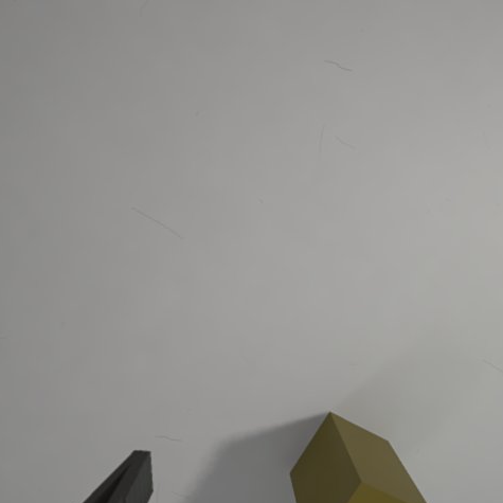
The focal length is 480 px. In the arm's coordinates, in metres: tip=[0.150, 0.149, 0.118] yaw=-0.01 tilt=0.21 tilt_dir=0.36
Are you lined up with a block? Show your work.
Block: pixel (356, 500)
Spot straight below the gripper: (269, 293)
Gap right in the image ≈ 0.038 m
Gap up in the image ≈ -0.087 m
Image right, in the arm's axes = (cos(yaw), sin(yaw)) = (cos(-0.01), sin(-0.01)) = (1.000, -0.010)
Image up, in the arm's axes = (-sin(yaw), cos(yaw)) = (0.010, 1.000)
Move = gap right · image right + gap up · image up = 0.038 · (1.000, -0.010) + (-0.087) · (0.010, 1.000) = (0.037, -0.087) m
Goal = tip + move = (0.150, 0.149) + (0.037, -0.087) = (0.187, 0.062) m
Distance to move = √(0.037² + (-0.087)²) = 0.095 m
Lined up (within 0.02 m)? 0.095 ≥ 0.02, so no
